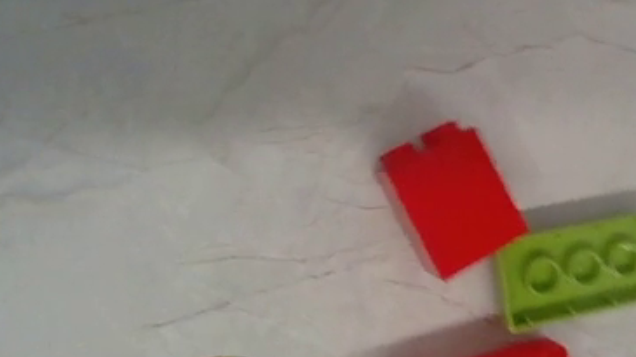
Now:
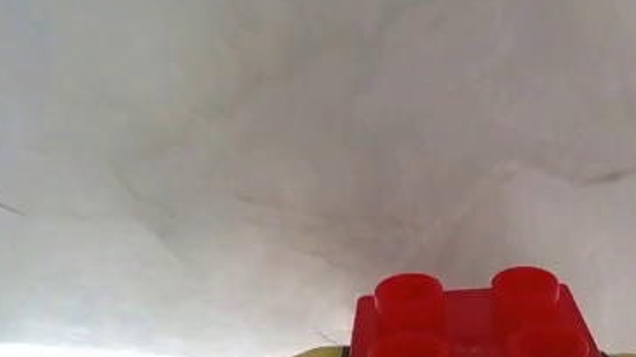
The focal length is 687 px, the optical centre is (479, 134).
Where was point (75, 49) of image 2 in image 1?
[149, 74]
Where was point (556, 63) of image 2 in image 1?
[412, 10]
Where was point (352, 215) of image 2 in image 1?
[324, 125]
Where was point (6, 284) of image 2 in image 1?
[145, 212]
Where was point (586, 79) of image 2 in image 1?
[432, 14]
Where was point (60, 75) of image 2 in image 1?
[145, 90]
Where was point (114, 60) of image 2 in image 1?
[171, 74]
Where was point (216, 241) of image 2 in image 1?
[253, 159]
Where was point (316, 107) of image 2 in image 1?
[285, 70]
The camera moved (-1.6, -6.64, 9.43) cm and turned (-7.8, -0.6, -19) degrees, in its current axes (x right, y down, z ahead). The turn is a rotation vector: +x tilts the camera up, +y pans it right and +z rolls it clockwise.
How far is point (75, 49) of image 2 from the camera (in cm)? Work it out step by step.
Match in image 1: (149, 74)
Lens distortion: small
With the camera's turn undone = (149, 74) rotated by (7.8, 0.6, 19) degrees = (201, -127)
Shift in y = -127 - 49 = -176 px
Pixels from centre = -127 - 134 = -261 px
Depth = (focal length * move down - pixels from centre * move ahead) / shift = (687 * (-6.64) - (-261) * 9.43) / (-176) = (-4561.68 - (-2461.23)) / (-176) = -2100.45 / (-176) = 11.9 cm
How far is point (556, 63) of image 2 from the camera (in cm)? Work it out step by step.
Match in image 1: (412, 10)
Lens distortion: small
With the camera's turn undone = (412, 10) rotated by (7.8, 0.6, 19) degrees = (478, -102)
Shift in y = -102 - 63 = -165 px
Pixels from centre = -102 - 134 = -236 px
Depth = (focal length * move down - pixels from centre * move ahead) / shift = (687 * (-6.64) - (-236) * 9.43) / (-165) = (-4561.68 - (-2225.48)) / (-165) = -2336.2 / (-165) = 14.2 cm
